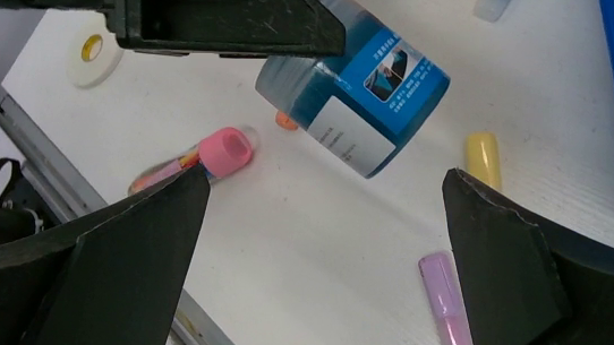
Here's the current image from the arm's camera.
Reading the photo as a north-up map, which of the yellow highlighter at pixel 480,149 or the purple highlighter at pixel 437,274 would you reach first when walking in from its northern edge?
The yellow highlighter
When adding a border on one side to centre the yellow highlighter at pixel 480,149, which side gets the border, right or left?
Right
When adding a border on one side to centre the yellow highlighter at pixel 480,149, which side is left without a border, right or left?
Left
